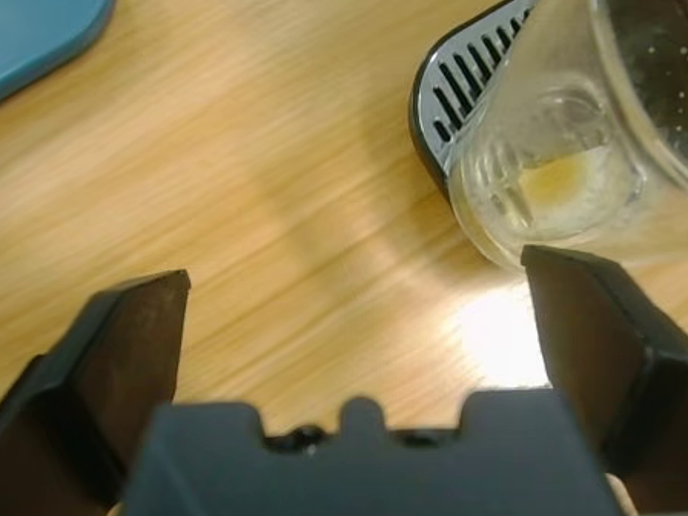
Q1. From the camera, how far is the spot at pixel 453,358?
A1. 168mm

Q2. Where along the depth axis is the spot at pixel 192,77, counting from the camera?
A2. 175mm

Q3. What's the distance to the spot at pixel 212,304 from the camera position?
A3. 163mm

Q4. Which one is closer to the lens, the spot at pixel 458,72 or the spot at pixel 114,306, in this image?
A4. the spot at pixel 114,306

